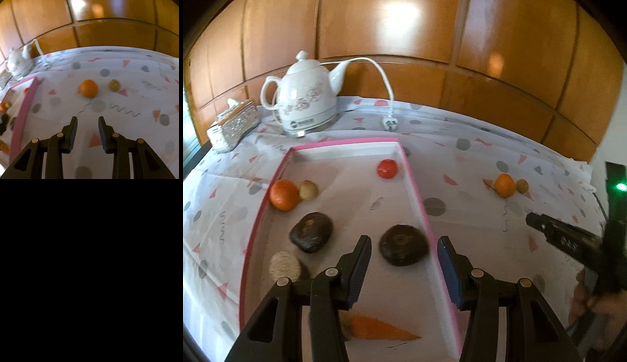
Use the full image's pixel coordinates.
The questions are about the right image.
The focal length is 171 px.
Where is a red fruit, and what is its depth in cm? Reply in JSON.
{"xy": [387, 168], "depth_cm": 22.1}
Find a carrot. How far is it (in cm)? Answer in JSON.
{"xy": [380, 328], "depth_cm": 10.0}
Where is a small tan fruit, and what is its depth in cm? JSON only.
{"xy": [308, 189], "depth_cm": 18.2}
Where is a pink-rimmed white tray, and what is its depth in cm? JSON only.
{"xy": [420, 207], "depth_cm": 17.4}
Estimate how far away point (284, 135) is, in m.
0.316
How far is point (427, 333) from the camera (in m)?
0.110
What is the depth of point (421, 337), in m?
0.108
